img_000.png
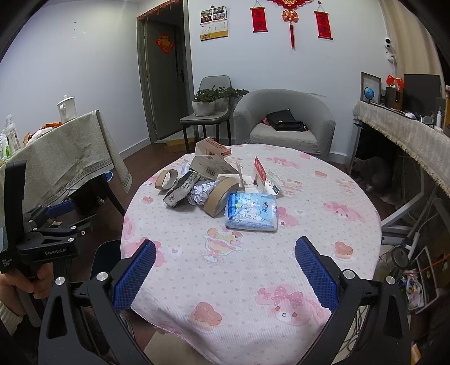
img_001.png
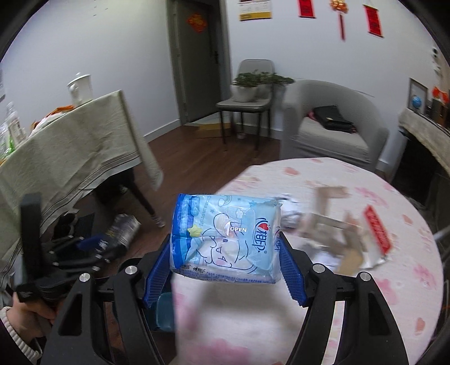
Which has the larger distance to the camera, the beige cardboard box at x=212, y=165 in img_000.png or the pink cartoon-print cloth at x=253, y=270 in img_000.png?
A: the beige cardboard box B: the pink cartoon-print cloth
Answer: A
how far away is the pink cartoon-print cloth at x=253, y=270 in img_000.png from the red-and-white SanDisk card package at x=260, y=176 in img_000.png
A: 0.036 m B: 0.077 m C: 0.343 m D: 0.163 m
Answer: D
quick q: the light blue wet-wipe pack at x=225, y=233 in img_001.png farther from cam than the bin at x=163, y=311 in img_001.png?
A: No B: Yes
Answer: A
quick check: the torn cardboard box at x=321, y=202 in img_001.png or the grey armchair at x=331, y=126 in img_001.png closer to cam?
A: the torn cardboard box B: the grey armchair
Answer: A
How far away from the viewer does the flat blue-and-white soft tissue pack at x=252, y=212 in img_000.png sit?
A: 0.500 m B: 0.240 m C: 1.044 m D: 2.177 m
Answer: B
